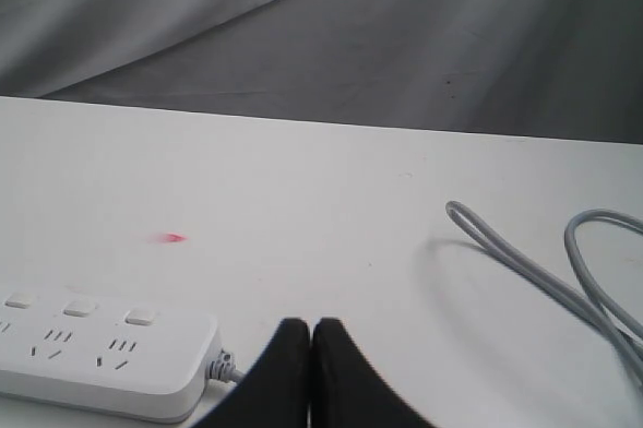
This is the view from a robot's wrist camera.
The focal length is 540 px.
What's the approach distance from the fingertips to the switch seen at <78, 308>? 21.3 cm
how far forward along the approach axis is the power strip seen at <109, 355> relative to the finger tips 17.3 cm
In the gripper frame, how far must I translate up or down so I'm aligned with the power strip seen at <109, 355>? 10.4 cm down
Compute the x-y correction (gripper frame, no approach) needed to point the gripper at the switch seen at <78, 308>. 14.5 cm left / 9.4 cm down
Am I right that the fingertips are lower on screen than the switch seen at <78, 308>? yes
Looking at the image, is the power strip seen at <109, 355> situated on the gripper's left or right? left
